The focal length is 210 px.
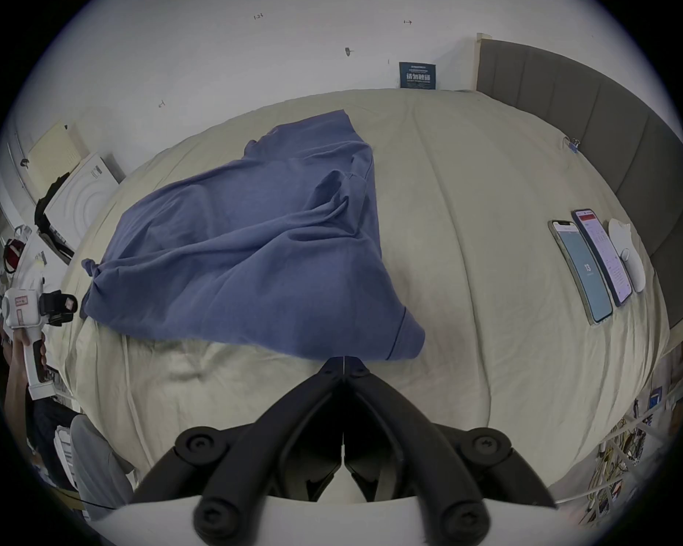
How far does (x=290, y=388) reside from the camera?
5.28 inches

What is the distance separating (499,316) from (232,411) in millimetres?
231

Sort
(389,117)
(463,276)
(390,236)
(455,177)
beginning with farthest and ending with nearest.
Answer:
(389,117) → (455,177) → (390,236) → (463,276)

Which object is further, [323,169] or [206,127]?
[206,127]

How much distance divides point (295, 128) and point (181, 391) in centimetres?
42.4

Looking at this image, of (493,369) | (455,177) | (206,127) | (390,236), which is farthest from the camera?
(206,127)

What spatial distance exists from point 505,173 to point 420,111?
278mm

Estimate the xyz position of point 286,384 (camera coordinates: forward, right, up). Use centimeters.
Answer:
(13.6, -4.0, -8.2)

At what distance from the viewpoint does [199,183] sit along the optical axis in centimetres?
30.1

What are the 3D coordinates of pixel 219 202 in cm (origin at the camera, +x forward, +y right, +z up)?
(25.8, -17.6, 10.2)

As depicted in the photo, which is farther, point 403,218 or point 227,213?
point 227,213

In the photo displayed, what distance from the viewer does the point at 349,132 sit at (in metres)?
0.305

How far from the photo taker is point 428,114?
34.9cm

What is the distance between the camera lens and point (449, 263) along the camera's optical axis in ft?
0.556

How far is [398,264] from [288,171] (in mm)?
207

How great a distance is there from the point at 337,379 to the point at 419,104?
2.035 feet

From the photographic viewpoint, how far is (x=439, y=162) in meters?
0.247

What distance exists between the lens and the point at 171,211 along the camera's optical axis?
276 millimetres

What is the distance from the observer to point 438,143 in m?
0.274

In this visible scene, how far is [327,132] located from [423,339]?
347mm

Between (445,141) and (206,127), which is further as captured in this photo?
(206,127)

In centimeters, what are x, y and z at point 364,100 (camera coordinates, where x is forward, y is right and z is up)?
(46.0, 6.5, 49.4)

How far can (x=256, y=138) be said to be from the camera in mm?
389
